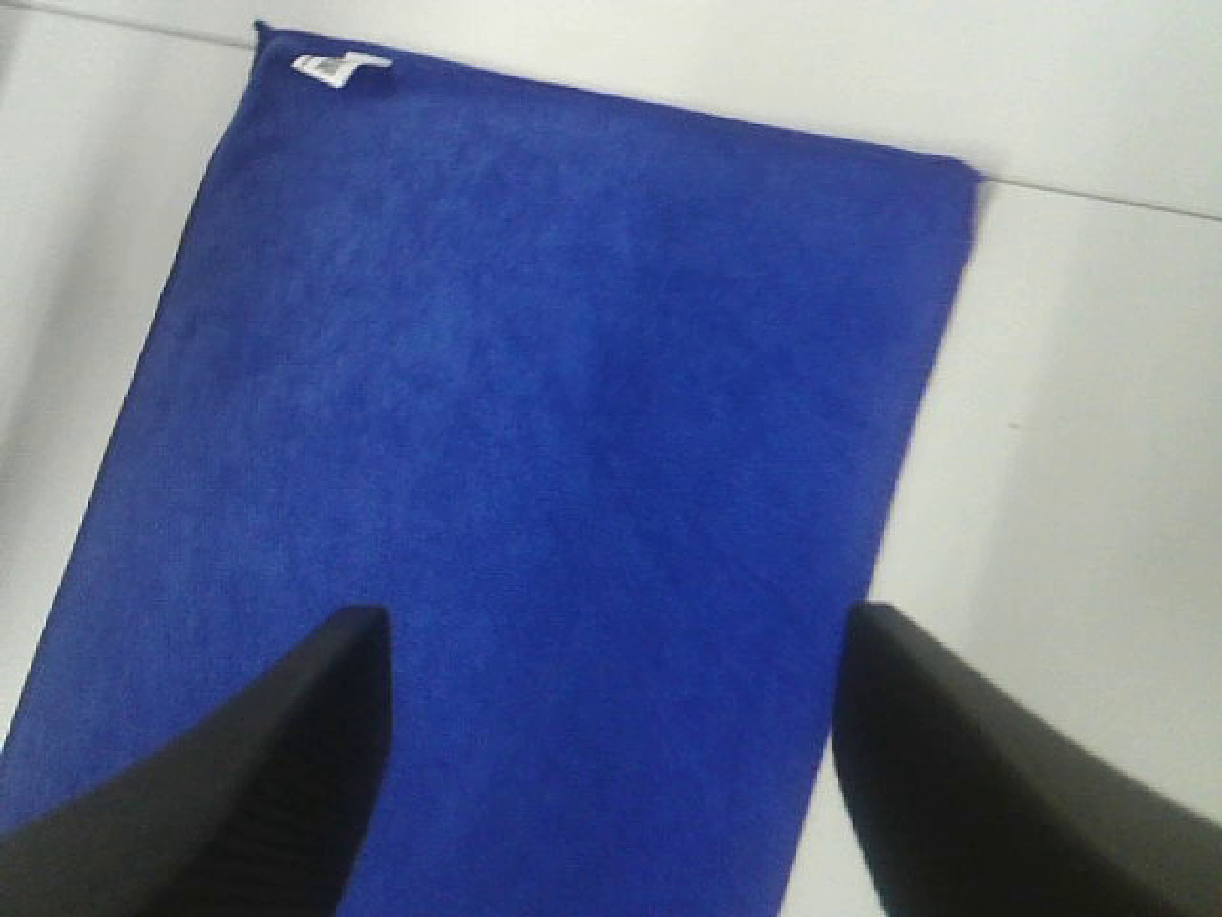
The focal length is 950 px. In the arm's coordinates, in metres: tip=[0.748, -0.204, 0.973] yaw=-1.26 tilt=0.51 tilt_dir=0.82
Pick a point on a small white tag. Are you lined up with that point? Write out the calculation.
Small white tag: at (333, 71)
Spot straight below the gripper: (767, 560)
Offset right in the picture ≈ -0.193 m
Offset up in the picture ≈ 0.212 m
Picture right, in the arm's axes = (cos(yaw), sin(yaw)) = (cos(-1.26), sin(-1.26)) = (0.306, -0.952)
Picture up, in the arm's axes = (-sin(yaw), cos(yaw)) = (0.952, 0.306)
Move = offset right · picture right + offset up · picture up = -0.193 · (0.306, -0.952) + 0.212 · (0.952, 0.306) = (0.143, 0.249) m
New position = tip + move = (0.748, -0.204) + (0.143, 0.249) = (0.891, 0.045) m
Length of the move = √(0.143² + 0.249²) = 0.287 m
Lined up (within 0.02 m)? 0.287 ≥ 0.02, so no
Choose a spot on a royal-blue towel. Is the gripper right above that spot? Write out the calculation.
Royal-blue towel: at (545, 371)
Spot straight below the gripper: (767, 560)
Offset right in the picture ≈ -0.089 m
Offset up in the picture ≈ 0.073 m
Picture right, in the arm's axes = (cos(yaw), sin(yaw)) = (cos(-1.26), sin(-1.26)) = (0.306, -0.952)
Picture up, in the arm's axes = (-sin(yaw), cos(yaw)) = (0.952, 0.306)
Move = offset right · picture right + offset up · picture up = -0.089 · (0.306, -0.952) + 0.073 · (0.952, 0.306) = (0.042, 0.107) m
New position = tip + move = (0.748, -0.204) + (0.042, 0.107) = (0.790, -0.097) m
Length of the move = √(0.042² + 0.107²) = 0.115 m
Lined up (within 0.02 m)? 0.115 ≥ 0.02, so no
